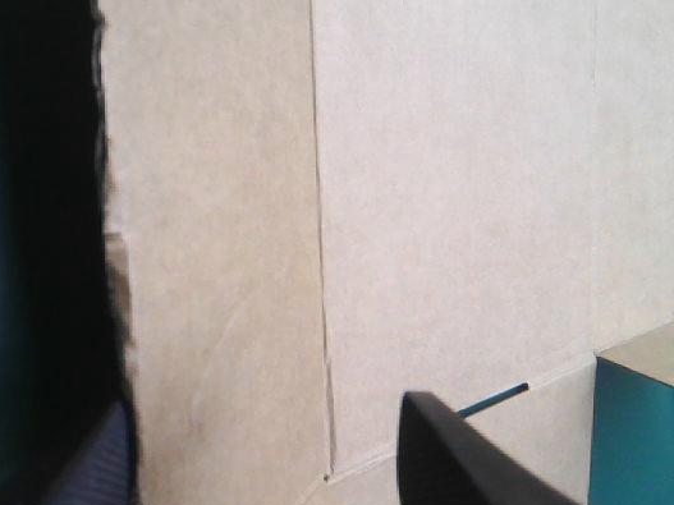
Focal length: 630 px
Operator: To center the board seen at 444,192 on the gripper's axis, what sideways and vertical motion is required?
Robot: Right by 2.7 inches, up by 0.6 inches
Operator: Distance from the jaw tips to the board seen at 444,192 along the approach axis?
Robot: 5.3 inches
